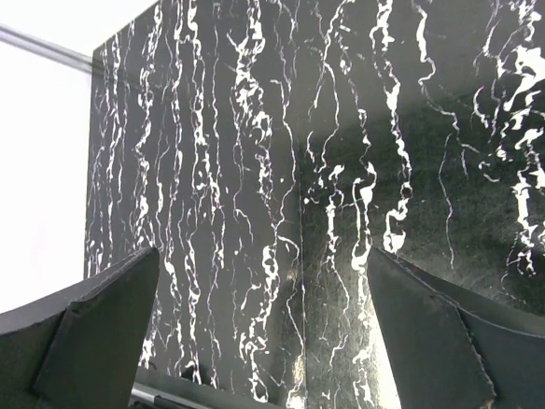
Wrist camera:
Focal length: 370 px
Q: between the spot at [203, 349] and the spot at [52, 30] which is further from camera
A) the spot at [203, 349]
B) the spot at [52, 30]
A: B
Q: please estimate depth for the spot at [97, 370]
A) 95 mm
B) 198 mm
A: A
Q: Is the spot at [174, 148] at less than 300 mm from the camera?
A) No
B) Yes
A: A
Q: Tell me the distance between the camera and the spot at [64, 254].
A) 556 mm
B) 827 mm
A: B
